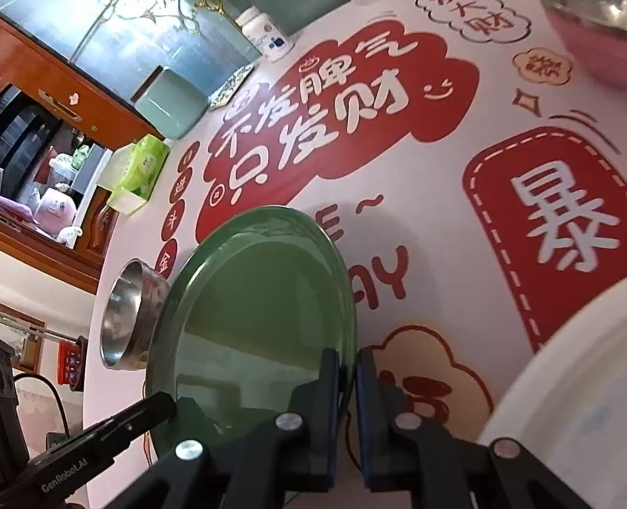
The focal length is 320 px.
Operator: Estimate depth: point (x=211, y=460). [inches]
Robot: 2.6 inches
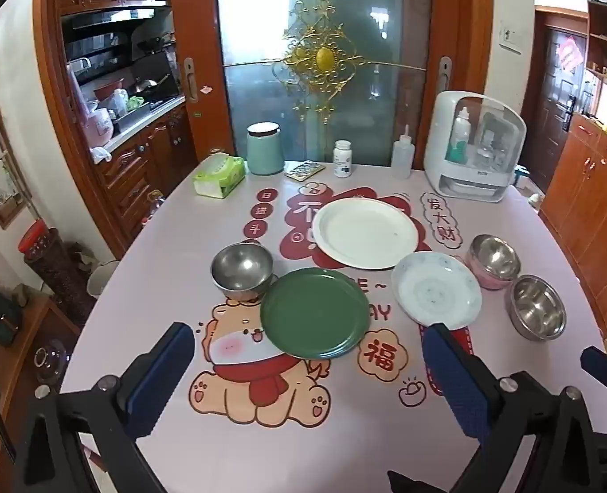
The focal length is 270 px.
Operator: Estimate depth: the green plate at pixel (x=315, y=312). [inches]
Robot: 17.1 inches
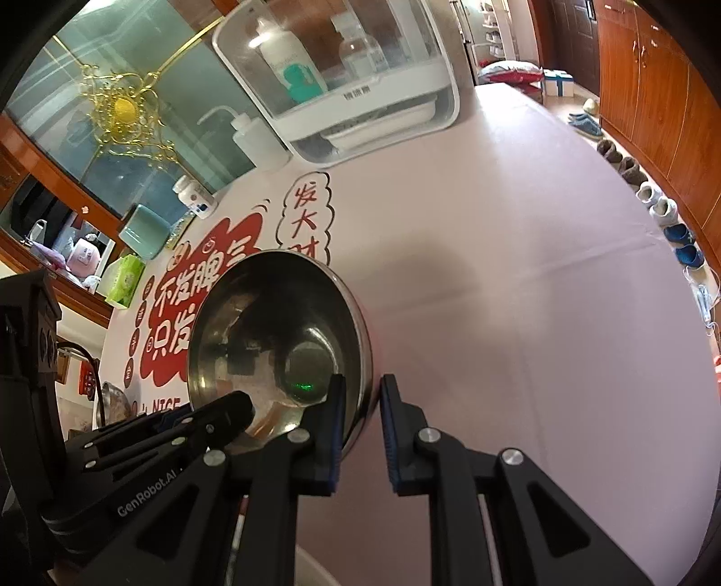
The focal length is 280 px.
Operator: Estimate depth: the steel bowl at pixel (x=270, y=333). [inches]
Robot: 6.8 inches
